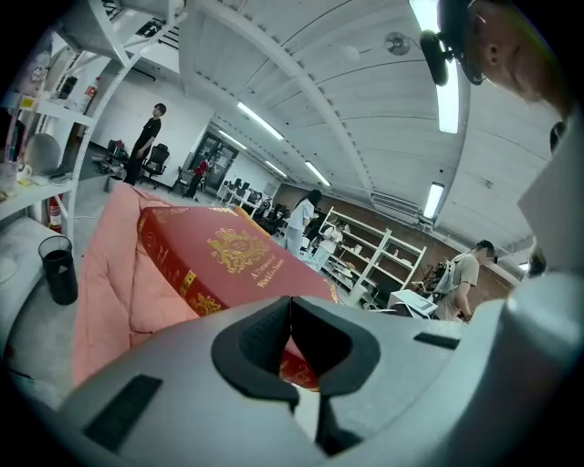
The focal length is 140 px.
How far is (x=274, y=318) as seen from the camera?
0.085 metres

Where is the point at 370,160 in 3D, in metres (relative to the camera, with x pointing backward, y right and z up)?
(-2.564, 1.719, 1.559)

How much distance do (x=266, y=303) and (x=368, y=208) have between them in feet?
15.104

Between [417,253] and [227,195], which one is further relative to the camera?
[227,195]

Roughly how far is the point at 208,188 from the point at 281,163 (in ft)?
8.710

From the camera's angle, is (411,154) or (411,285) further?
(411,285)

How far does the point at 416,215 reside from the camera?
110.37 inches

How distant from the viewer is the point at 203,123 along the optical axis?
9.262 feet

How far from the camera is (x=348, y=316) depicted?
7.0 centimetres

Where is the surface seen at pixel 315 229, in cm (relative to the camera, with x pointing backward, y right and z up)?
(-396.5, 67.5, 5.6)

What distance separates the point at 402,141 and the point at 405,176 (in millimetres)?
928

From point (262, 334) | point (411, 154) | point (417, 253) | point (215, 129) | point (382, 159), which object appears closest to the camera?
point (262, 334)

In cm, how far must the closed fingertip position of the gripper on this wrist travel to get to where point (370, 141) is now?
304.3

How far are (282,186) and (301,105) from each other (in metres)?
3.011

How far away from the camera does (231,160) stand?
4203mm

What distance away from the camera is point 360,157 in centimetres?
265.3

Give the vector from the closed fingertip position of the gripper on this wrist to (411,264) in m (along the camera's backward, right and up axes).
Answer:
(-2.680, 2.998, -0.778)

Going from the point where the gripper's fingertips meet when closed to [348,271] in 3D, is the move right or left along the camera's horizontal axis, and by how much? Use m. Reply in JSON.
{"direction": "right", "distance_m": 1.557}

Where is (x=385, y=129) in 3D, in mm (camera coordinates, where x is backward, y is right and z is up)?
(-1693, 1539, 1691)

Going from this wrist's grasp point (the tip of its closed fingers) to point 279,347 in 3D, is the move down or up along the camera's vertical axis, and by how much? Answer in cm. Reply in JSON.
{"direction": "down", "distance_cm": 3.4}

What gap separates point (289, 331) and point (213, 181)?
5.158m

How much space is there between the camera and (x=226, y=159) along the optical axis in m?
4.126

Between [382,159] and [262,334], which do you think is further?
[382,159]

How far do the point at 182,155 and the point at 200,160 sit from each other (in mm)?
818

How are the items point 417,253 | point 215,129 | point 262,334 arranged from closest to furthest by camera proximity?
point 262,334, point 417,253, point 215,129

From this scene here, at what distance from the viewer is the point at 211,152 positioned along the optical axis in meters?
3.795

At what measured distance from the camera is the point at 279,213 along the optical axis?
160.12 inches
